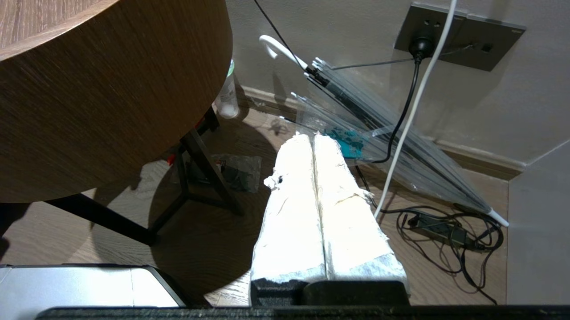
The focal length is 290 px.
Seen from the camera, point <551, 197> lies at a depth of 24in.
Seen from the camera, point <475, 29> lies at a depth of 18in.
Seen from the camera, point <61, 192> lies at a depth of 11in.
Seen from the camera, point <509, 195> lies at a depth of 29in.
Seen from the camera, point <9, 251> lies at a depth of 28in.
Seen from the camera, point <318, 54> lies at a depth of 24in.
